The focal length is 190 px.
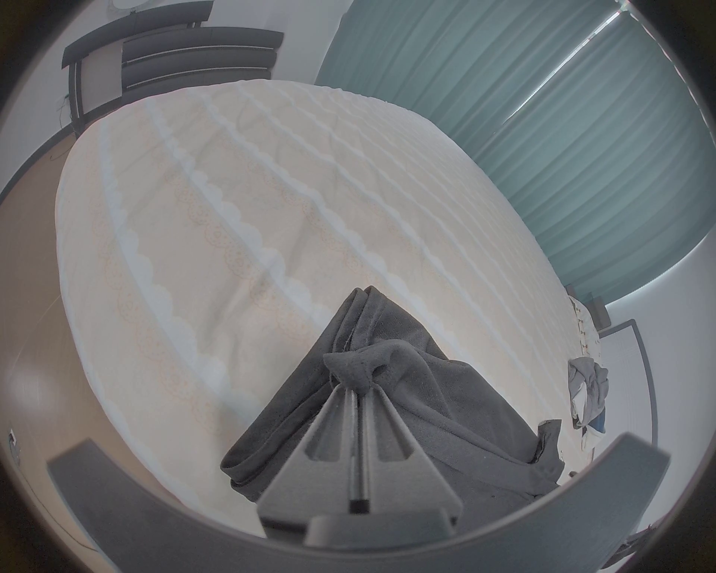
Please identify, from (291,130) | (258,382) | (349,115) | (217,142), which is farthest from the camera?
(349,115)

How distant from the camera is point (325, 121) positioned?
28.1 cm

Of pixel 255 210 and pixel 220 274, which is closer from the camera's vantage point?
pixel 220 274

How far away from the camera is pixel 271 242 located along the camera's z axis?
0.464 ft

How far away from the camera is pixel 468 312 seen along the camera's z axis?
0.731 ft

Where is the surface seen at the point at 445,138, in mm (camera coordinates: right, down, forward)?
(452, -753, 782)

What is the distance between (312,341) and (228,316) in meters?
0.057

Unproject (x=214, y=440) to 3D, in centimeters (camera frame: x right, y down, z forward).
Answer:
(-7.7, 8.3, 7.3)

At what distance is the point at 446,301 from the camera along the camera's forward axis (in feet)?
0.688

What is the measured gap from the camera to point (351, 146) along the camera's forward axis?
27.3 cm

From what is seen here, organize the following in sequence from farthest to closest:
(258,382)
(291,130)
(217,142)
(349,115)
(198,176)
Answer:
(349,115), (291,130), (217,142), (198,176), (258,382)

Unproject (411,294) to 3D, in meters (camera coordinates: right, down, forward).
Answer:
(0.055, 0.008, 0.189)

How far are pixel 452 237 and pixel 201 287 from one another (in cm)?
31.8

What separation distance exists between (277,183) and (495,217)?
1.967 ft

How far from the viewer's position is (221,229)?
0.126 meters

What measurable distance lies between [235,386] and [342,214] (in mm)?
172

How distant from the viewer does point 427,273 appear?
21.5 centimetres

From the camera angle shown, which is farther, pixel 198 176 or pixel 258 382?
pixel 198 176

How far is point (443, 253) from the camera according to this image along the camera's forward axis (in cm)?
24.9

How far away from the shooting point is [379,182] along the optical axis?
0.825ft

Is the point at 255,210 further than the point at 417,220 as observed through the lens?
No

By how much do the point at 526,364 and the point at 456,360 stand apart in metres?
0.215

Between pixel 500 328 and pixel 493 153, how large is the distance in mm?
1382
